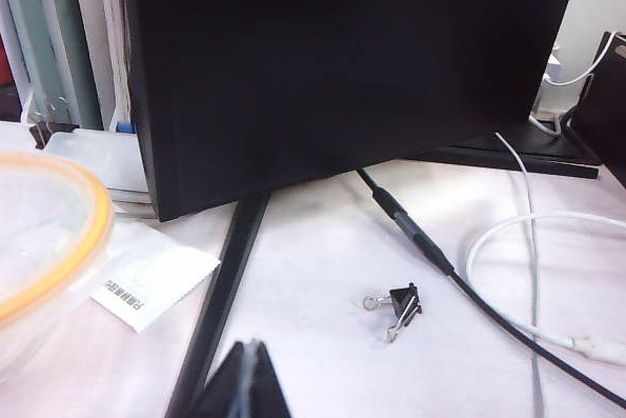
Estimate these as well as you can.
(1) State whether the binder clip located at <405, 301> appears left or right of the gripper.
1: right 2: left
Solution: 1
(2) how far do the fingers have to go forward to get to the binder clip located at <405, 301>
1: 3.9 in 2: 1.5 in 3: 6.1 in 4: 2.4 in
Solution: 3
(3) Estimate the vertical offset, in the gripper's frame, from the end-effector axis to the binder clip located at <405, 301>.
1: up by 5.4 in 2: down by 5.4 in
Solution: 2
